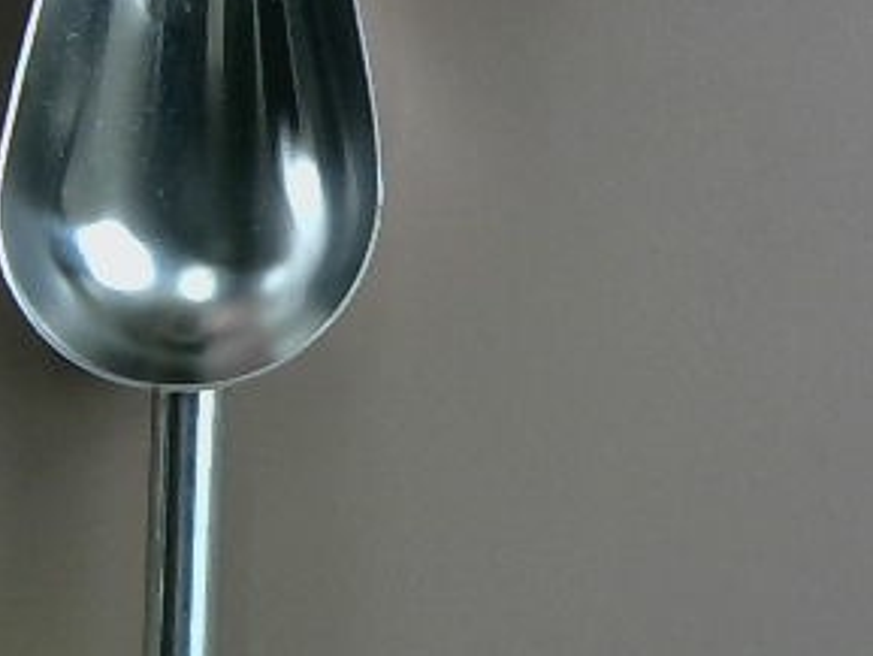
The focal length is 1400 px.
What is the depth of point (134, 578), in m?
0.40
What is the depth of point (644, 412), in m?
0.39
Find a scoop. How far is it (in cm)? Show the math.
Position in the image: (188, 152)
Edge pixels: (19, 303), (342, 303)
Size in pixels = 342 - 19 = 323 px
Actual size ~ 8.0 cm
Distance = focal length * actual size / size in pixels = 1400 * 8.0 / 323 = 34.7 cm
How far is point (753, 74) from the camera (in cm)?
38.6
